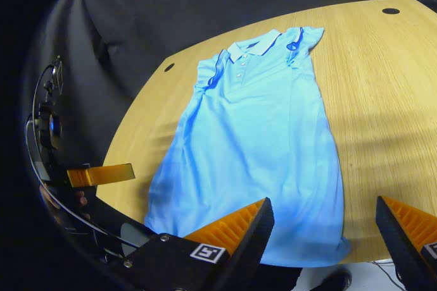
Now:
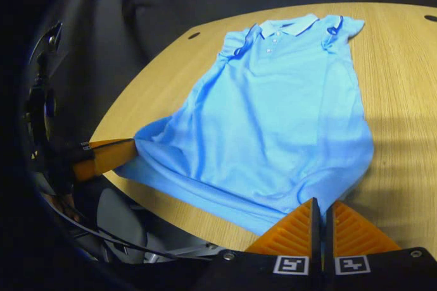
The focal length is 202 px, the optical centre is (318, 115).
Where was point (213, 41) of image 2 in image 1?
[188, 71]
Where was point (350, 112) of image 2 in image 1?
[316, 124]
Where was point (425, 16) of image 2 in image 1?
[382, 10]
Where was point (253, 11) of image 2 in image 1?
[219, 34]
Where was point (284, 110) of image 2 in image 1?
[260, 130]
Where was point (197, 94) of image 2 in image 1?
[183, 128]
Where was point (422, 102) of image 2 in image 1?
[381, 102]
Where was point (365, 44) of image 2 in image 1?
[325, 52]
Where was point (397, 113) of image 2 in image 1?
[358, 117]
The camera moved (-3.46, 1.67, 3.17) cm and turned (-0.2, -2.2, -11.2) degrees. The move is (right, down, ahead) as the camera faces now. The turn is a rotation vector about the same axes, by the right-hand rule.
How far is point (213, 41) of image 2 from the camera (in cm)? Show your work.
Match in image 1: (188, 71)
Lens distortion: too large to triangulate
Depth ~ 49.8 cm
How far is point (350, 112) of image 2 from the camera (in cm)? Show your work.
Match in image 1: (316, 124)
Lens distortion: small
Without the rotation = (316, 124) rotated by (0.2, 2.2, 11.2) degrees = (322, 123)
Disparity in x = 322 - 350 = -28 px
Pixels from centre = 322 - 318 = 4 px
Depth = (focal length * move right - pixels from centre * move ahead) / disparity = (202 * (-3.46) - 4 * 3.17) / (-28) = (-698.92 - 12.68) / (-28) = -711.6 / (-28) = 25.4 cm
